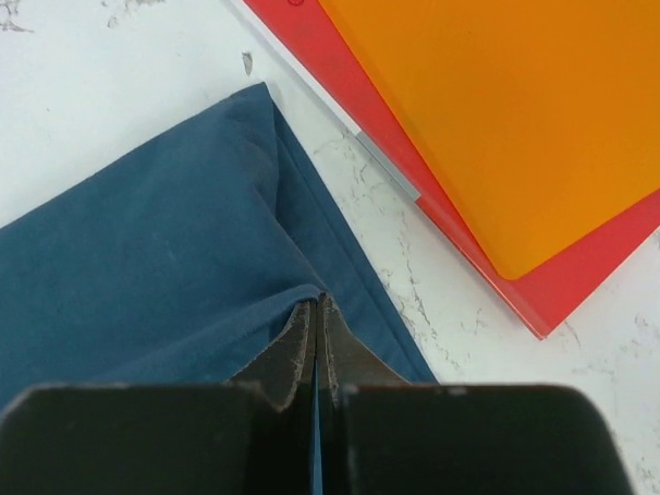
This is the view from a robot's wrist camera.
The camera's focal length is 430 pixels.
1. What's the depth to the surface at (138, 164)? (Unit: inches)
Approximately 8.0 inches.
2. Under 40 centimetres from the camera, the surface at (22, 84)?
Yes
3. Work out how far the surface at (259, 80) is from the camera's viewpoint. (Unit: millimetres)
I'd estimate 223 millimetres.
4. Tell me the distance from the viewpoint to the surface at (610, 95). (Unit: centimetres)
Looks like 20.6 centimetres.
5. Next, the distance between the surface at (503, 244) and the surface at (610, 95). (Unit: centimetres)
About 9.2 centimetres.
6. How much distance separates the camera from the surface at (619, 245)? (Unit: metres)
It's about 0.200 metres away.
